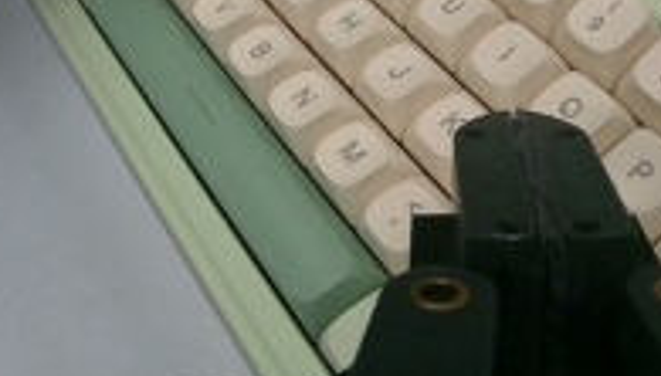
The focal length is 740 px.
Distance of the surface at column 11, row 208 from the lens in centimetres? 20.9 cm
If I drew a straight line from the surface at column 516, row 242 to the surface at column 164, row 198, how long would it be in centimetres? 11.4 cm
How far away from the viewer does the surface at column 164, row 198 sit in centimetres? 16.9 cm
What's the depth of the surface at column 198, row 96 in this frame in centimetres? 17.1 cm
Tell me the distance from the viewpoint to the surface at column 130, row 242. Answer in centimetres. 19.2 cm
